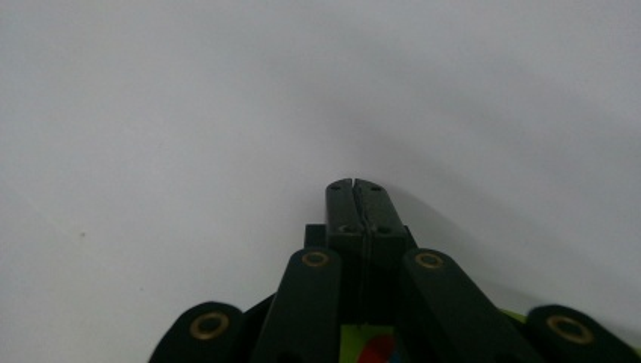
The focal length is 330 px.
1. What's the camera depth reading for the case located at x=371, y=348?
7.8 cm
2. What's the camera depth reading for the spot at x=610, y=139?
11.9 cm
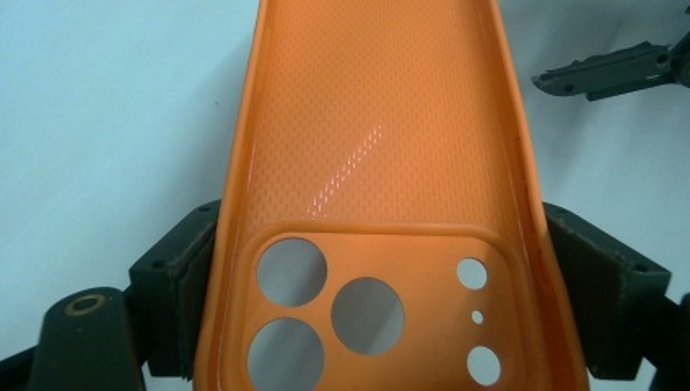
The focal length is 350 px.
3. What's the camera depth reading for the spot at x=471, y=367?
14.3 cm
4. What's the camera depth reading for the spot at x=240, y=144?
8.1 cm
